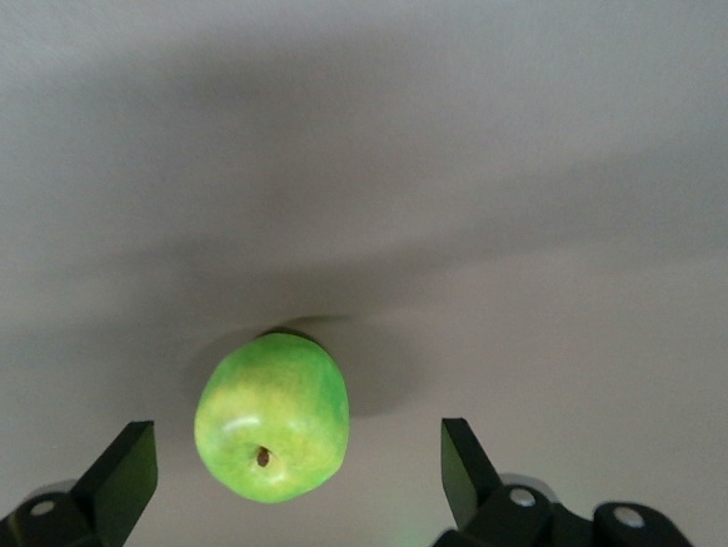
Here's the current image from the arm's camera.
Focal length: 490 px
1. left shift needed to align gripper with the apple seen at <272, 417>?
yes
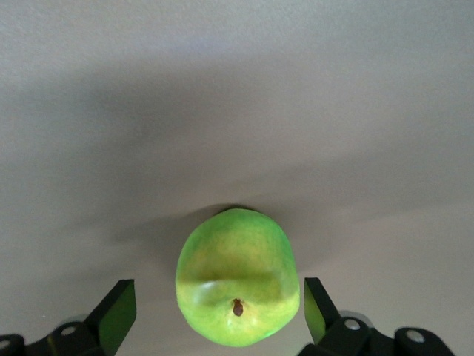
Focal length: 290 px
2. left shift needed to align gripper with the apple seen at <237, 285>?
no
